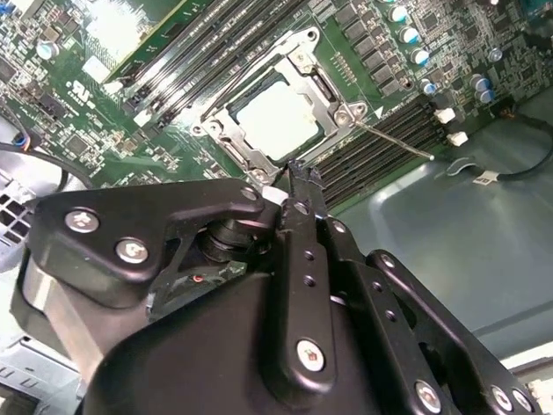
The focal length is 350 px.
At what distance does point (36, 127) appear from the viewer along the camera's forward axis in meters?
0.23

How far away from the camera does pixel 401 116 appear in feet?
0.75

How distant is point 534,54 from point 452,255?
135 mm

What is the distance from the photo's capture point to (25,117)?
22.8cm

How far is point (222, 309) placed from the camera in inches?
2.83

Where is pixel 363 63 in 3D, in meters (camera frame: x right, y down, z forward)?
(0.053, -0.087, 0.210)

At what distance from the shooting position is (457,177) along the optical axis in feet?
0.75

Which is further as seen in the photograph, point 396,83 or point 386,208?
point 386,208

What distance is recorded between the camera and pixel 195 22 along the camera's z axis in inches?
7.66

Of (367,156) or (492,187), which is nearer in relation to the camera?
(492,187)

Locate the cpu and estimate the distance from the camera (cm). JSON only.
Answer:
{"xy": [277, 118], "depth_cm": 22.3}

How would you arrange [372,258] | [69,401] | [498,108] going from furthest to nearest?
1. [69,401]
2. [498,108]
3. [372,258]

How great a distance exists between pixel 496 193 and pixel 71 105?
0.880 feet

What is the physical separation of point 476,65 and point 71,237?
0.24m

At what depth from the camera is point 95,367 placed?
0.06 meters

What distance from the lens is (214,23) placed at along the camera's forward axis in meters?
0.20

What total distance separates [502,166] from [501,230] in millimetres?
46

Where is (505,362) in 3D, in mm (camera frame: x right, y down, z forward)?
(89, 60, 135)
